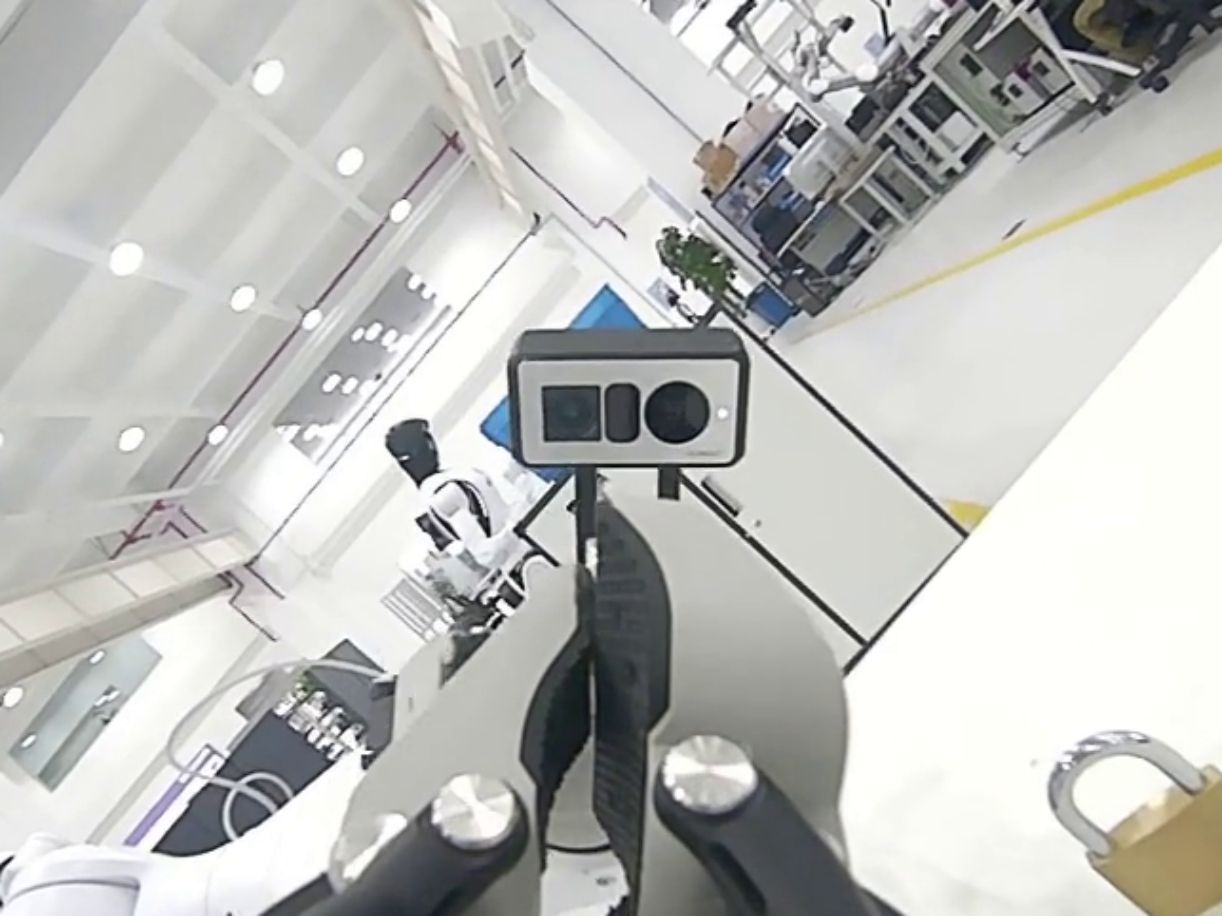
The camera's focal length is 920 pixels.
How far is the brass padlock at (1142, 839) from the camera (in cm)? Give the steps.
True size ≈ 4.4 cm
Edge pixels: (1106, 881), (1208, 766)
Size in pixels = √((1208 − 1106)² + (881 − 766)²) = 154 px
Distance from the camera = focal length × true size / size in pixels = 920 × 4.4 / 154 = 26.3 cm
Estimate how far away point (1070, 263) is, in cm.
313.6
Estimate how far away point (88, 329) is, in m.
4.724
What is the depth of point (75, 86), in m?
3.572
